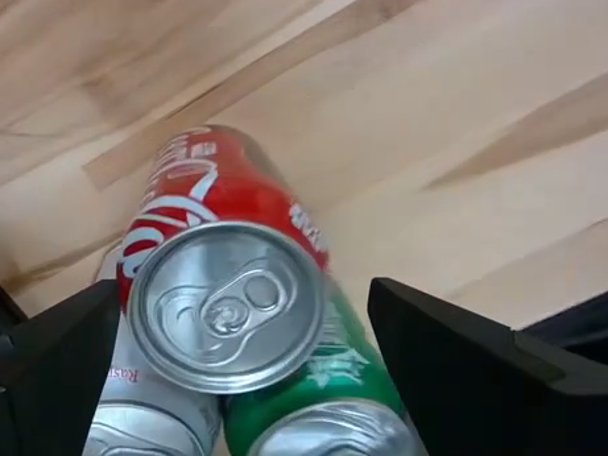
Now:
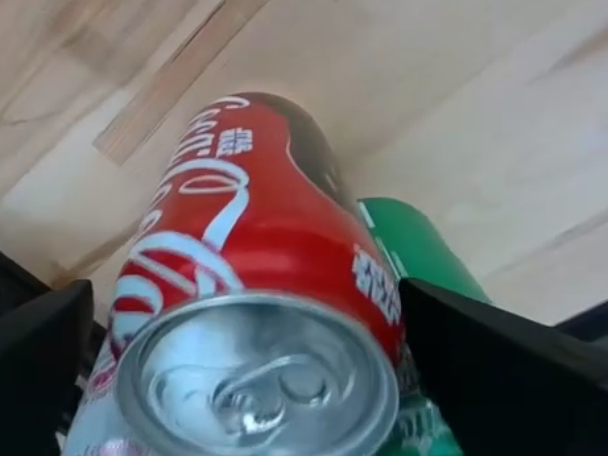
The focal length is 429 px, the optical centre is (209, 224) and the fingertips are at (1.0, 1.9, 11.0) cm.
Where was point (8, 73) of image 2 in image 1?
[27, 94]
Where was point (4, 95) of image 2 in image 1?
[17, 110]
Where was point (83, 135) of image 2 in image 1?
[76, 159]
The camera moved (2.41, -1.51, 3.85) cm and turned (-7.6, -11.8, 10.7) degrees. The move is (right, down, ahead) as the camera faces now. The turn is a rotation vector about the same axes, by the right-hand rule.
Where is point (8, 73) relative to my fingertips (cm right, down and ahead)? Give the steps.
In image 1: (27, 94)
Lens distortion: small
Without the rotation = (27, 94) rotated by (7.6, 11.8, -10.7) degrees = (93, 68)
Shift in x = 93 - 8 = 85 px
Pixels from centre = 93 - 209 = -116 px
Depth = (focal length · move right - pixels from centre · move ahead) / shift = (429 · 2.41 - (-116) · 3.85) / 85 = (1033.89 - (-446.6)) / 85 = 1480.49 / 85 = 17.4 cm
Right of the camera = (x - centre x) · depth / focal length = (8 - 209) · 17.4 / 429 = -8.2 cm
Down from the camera = (y - centre y) · depth / focal length = (73 - 224) · 17.4 / 429 = -6.1 cm
From the fingertips = (right, down, depth) - fingertips = (-8.2, -6.1, 17.4) - (1.0, 1.9, 11.0) = (-9.2, -8.0, 6.4) cm
Between the fingers? no
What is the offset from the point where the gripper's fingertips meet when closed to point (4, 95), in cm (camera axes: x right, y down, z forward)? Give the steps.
In image 1: (17, 110)
Lens distortion: small
Without the rotation = (17, 110) rotated by (7.6, 11.8, -10.7) degrees = (88, 87)
Shift in x = 88 - 4 = 84 px
Pixels from centre = 88 - 209 = -121 px
Depth = (focal length · move right - pixels from centre · move ahead) / shift = (429 · 2.41 - (-121) · 3.85) / 84 = (1033.89 - (-465.85)) / 84 = 1499.74 / 84 = 17.9 cm
Right of the camera = (x - centre x) · depth / focal length = (4 - 209) · 17.9 / 429 = -8.6 cm
Down from the camera = (y - centre y) · depth / focal length = (95 - 224) · 17.9 / 429 = -5.4 cm
From the fingertips = (right, down, depth) - fingertips = (-8.6, -5.4, 17.9) - (1.0, 1.9, 11.0) = (-9.6, -7.3, 6.9) cm
Between the fingers? no
